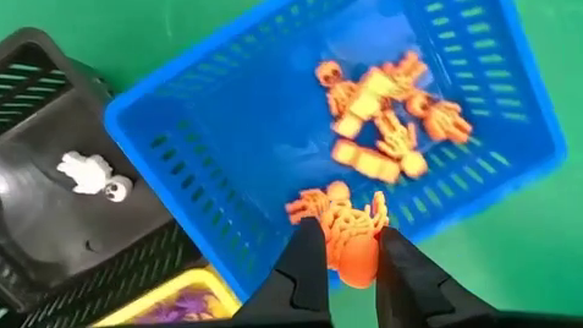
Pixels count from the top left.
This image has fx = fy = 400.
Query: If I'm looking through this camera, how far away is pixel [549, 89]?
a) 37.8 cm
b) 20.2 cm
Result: b)
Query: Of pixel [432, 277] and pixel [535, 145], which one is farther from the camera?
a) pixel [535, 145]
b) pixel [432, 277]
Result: a)
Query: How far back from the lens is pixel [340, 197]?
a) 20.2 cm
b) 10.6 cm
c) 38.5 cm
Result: a)
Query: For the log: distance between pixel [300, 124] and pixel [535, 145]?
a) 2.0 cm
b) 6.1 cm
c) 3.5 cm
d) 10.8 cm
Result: d)
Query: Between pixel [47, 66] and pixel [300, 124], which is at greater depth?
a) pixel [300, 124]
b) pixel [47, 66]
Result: a)
